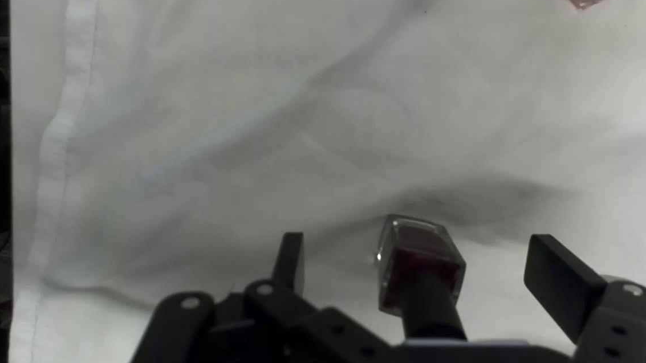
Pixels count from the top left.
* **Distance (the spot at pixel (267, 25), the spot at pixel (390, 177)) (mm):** 82
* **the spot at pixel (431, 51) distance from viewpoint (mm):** 170
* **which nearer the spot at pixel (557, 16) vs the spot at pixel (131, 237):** spot at pixel (557, 16)
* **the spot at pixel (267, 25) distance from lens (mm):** 174
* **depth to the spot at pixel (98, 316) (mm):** 211
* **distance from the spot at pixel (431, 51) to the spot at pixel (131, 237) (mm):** 159
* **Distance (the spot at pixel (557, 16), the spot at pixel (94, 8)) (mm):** 187
